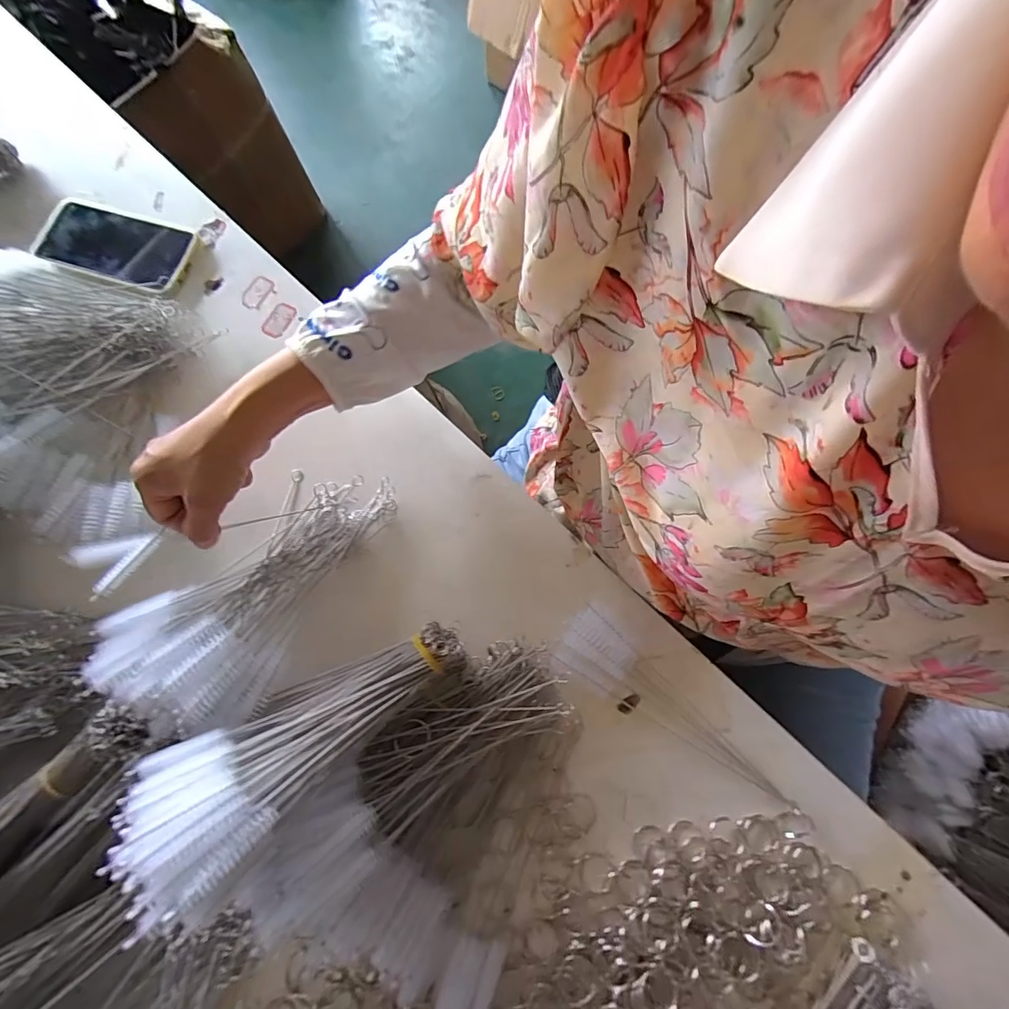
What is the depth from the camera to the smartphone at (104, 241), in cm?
47.2
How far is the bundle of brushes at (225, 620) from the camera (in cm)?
36.2
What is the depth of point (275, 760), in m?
0.263
